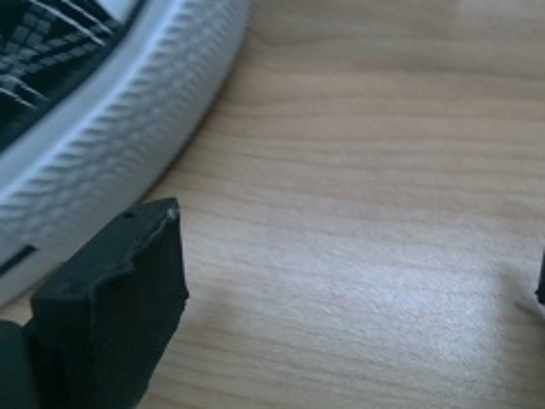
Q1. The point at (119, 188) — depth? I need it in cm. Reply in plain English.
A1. The point at (119, 188) appears at a camera distance of 11.6 centimeters.

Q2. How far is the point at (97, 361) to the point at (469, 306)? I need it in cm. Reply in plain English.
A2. The straight-line distance between the point at (97, 361) and the point at (469, 306) is 7.9 centimeters.

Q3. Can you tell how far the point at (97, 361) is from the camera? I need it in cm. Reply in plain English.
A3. The estimated depth of the point at (97, 361) from the camera is 6.4 centimeters.

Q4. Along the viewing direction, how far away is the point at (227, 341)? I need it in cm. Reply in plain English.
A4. The range from the camera to the point at (227, 341) is 10.9 centimeters.

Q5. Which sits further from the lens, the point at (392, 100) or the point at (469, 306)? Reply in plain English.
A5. Of the point at (469, 306) and the point at (392, 100), the one farther from the camera is the point at (392, 100).

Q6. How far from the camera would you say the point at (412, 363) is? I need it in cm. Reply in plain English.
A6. Seen from the camera, the point at (412, 363) lies at a depth of 10.1 centimeters.

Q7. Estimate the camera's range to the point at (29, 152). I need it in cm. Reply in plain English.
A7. The camera depth at the point at (29, 152) is 10.7 centimeters.

